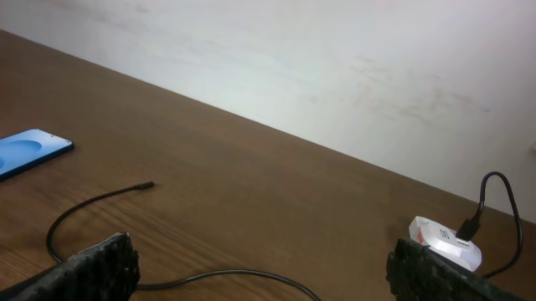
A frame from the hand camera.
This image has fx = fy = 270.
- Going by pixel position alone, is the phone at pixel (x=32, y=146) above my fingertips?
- Yes.
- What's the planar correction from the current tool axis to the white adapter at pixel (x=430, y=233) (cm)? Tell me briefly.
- Shift 20.3 cm to the right and 16.2 cm down.
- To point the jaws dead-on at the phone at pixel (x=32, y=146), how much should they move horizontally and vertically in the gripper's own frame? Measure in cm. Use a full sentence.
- Move the gripper 32.3 cm to the left and 7.9 cm down.
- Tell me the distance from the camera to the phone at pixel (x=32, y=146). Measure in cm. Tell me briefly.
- I'd estimate 37.1 cm.
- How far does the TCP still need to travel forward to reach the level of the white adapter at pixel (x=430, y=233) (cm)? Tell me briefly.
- About 19.0 cm along the axis.
